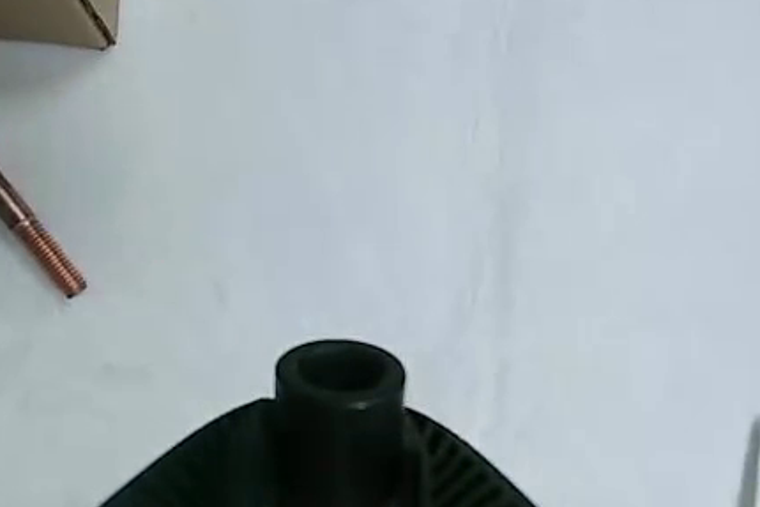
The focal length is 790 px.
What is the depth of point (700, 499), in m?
0.28
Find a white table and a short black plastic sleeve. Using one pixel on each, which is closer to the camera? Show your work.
White table: at (522, 158), depth ≈ 27.9 cm
Short black plastic sleeve: at (338, 460), depth ≈ 11.8 cm
Depths: 11.8 < 27.9
Closer to the camera: short black plastic sleeve
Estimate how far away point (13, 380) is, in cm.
27.2
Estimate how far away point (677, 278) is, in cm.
28.2
